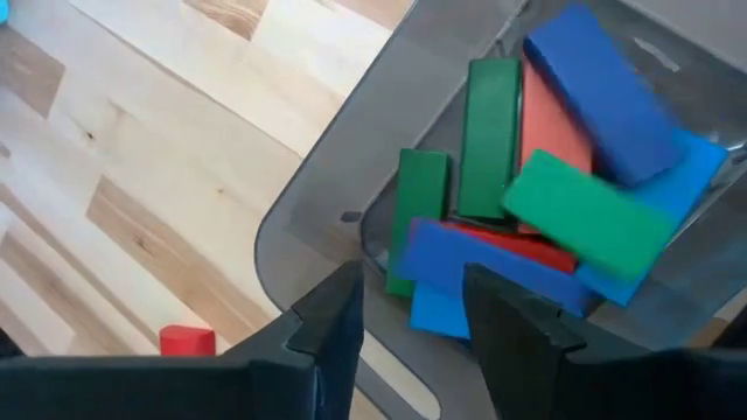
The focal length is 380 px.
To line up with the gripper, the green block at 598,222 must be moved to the left in this image.
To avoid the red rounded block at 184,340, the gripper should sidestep right.
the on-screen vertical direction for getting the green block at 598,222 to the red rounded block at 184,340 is down
